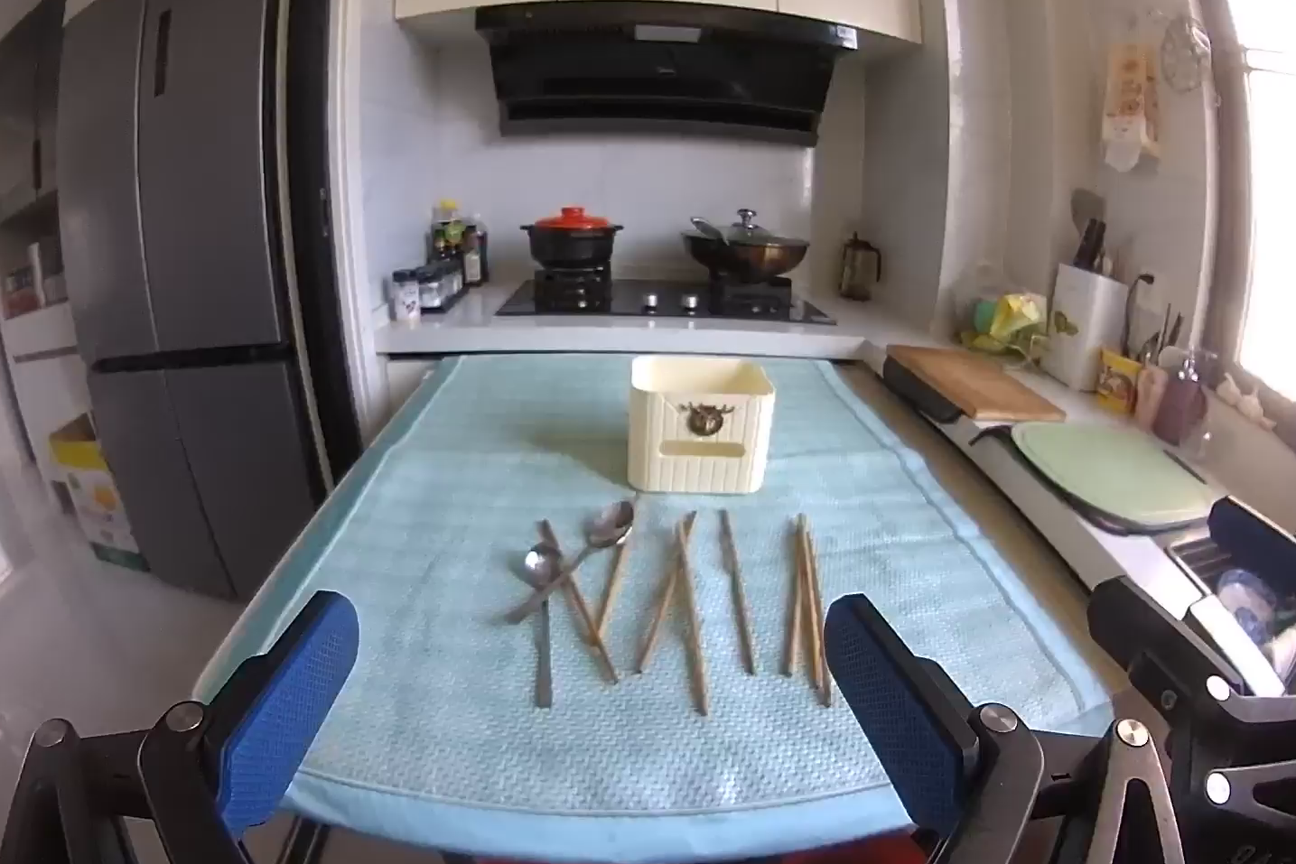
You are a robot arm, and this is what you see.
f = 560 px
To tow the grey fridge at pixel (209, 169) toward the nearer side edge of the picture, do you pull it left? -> yes
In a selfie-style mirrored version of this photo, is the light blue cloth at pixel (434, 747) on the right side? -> yes
